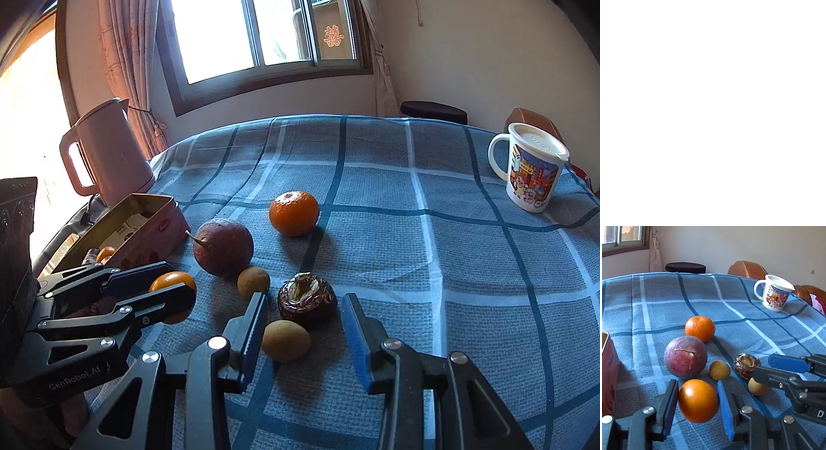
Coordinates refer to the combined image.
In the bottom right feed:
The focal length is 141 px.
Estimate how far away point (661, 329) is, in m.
0.25
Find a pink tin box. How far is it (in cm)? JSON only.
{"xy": [603, 374], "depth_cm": 11.7}
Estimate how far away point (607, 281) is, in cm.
28.7
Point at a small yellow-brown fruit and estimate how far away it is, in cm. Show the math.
Location: (719, 370)
Opposite edges: (709, 372), (729, 367)
Size in pixels = sqrt((729 - 709)**2 + (372 - 367)**2) = 21 px
Physical size ~ 2.6 cm
Depth = focal length * physical size / size in pixels = 141 * 2.6 / 21 = 17.5 cm
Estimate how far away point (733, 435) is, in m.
0.07
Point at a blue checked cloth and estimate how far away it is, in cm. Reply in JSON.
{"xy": [655, 310], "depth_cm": 28.4}
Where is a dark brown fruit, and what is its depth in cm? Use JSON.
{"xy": [745, 365], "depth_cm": 17.5}
